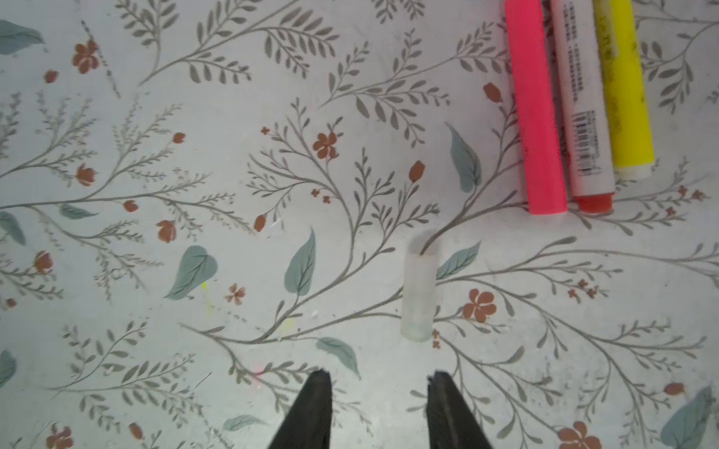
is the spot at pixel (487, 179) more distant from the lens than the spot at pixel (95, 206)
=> No.
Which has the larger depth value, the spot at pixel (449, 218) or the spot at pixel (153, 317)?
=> It would be the spot at pixel (153, 317).
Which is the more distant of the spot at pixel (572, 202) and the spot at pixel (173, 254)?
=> The spot at pixel (173, 254) is more distant.
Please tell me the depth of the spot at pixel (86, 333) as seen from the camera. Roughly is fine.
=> About 8 inches from the camera.
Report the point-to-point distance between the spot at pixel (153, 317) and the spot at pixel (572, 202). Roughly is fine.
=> Estimated: 9 inches.
